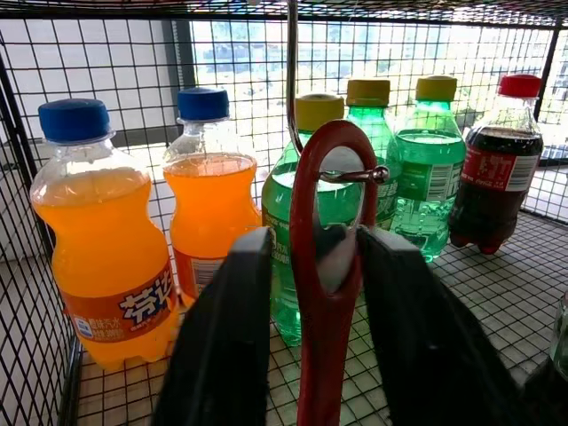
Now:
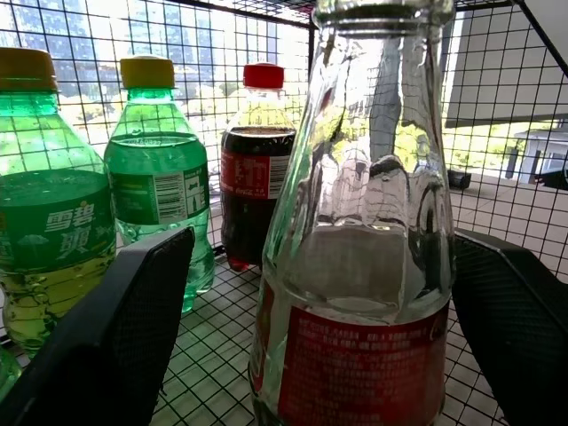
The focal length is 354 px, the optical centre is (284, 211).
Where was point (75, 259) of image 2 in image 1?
[381, 217]
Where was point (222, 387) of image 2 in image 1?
hidden
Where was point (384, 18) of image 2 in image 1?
out of view
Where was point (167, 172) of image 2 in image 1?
[442, 163]
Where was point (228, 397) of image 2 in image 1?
hidden
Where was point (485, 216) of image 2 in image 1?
out of view
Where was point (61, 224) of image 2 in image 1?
[382, 193]
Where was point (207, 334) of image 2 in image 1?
hidden
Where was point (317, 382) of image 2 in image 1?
moved
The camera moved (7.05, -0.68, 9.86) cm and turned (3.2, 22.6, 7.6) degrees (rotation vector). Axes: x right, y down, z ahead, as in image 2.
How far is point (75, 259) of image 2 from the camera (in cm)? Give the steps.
In image 1: (381, 217)
Lens distortion: small
With the camera's turn undone = (381, 217) rotated by (-3.2, -22.6, -7.6) degrees = (240, 233)
Shift in x = 240 - 75 = 165 px
Pixels from centre = 240 - 284 = -44 px
Depth = (focal length · move right - pixels from centre · move ahead) / shift = (354 · 7.05 - (-44) · 9.86) / 165 = (2495.7 - (-433.84)) / 165 = 2929.54 / 165 = 17.8 cm
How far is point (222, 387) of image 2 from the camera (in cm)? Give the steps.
In image 1: hidden, so can't triangulate
Depth ≈ 18.7 cm
